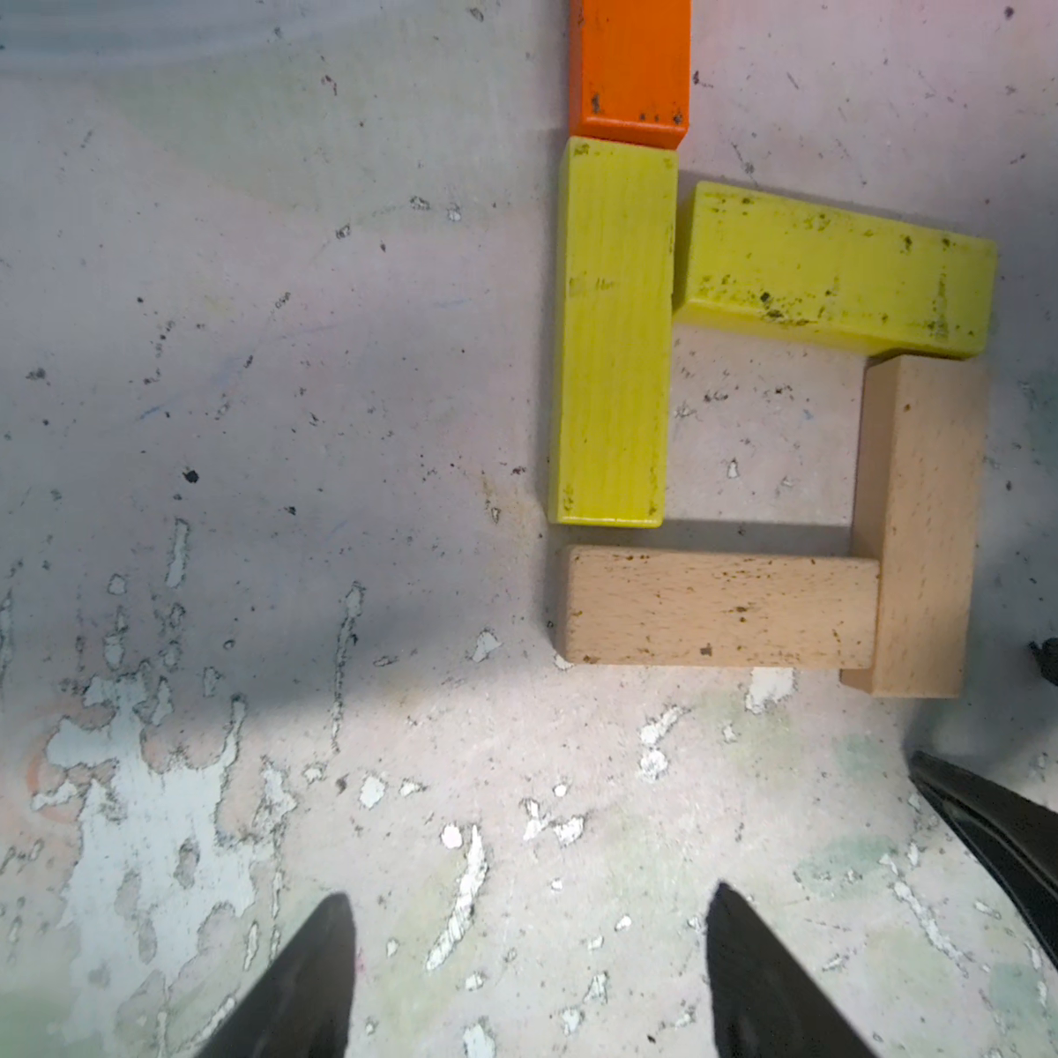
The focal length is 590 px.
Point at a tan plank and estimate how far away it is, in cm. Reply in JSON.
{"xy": [651, 607], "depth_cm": 15.6}
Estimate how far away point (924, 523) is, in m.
0.166
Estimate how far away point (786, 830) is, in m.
0.181
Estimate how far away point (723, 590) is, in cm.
15.9
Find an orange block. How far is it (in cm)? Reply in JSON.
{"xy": [651, 119], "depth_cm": 14.7}
